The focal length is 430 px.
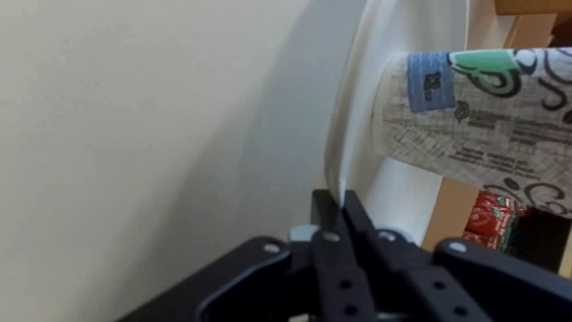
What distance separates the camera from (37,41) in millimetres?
137

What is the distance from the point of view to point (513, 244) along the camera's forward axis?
0.44 meters

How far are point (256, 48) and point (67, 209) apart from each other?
11.9 centimetres

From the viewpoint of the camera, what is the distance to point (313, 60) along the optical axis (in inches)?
10.24

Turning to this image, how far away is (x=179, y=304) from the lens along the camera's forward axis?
3.71 inches

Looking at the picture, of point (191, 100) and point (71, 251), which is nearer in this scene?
point (71, 251)

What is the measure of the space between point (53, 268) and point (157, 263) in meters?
0.05

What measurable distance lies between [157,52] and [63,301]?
0.347 feet

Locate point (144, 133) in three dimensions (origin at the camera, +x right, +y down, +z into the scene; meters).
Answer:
(-0.059, -0.012, 0.176)

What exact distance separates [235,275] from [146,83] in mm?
101

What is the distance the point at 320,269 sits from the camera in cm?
10.5

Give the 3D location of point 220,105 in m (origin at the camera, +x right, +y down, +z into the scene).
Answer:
(-0.032, -0.027, 0.206)

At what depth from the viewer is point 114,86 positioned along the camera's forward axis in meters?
0.16

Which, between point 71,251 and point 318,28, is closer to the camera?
point 71,251

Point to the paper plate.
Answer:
[432, 10]

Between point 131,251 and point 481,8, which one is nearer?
point 131,251

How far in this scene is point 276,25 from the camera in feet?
0.75

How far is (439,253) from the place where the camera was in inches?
4.82
